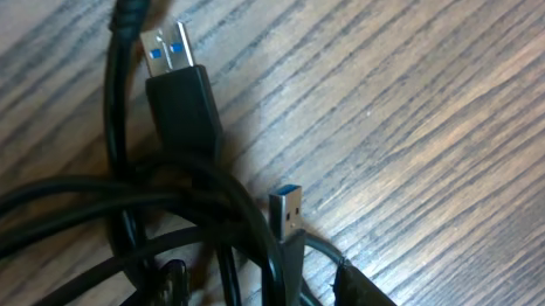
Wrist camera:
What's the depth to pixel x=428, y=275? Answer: 14.3 centimeters
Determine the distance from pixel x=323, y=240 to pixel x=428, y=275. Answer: 4.6 centimeters
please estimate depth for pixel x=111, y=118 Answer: 10.5 centimeters
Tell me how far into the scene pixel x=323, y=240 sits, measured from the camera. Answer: 13.0 centimeters
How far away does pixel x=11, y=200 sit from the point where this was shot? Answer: 9.9 centimeters
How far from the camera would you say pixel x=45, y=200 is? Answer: 10.6 centimeters
